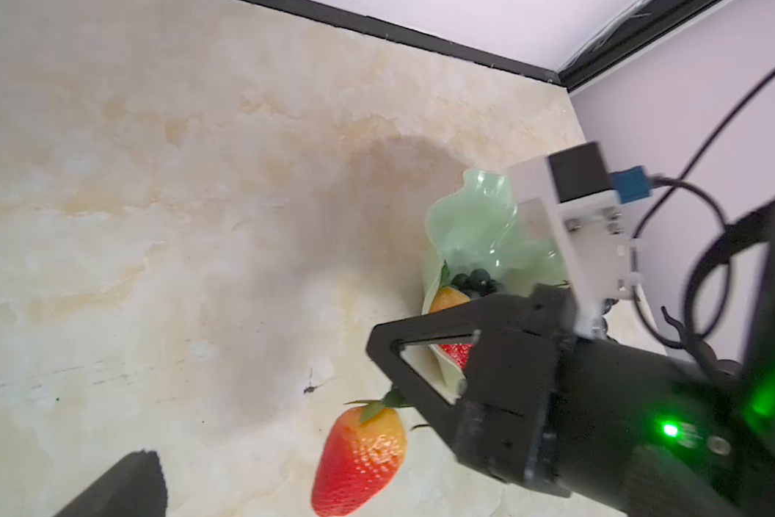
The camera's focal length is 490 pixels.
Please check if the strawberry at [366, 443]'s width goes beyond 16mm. Yes.
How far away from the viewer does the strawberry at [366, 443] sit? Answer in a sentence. Relative to the camera, the strawberry at [366, 443] sits at a depth of 228mm.
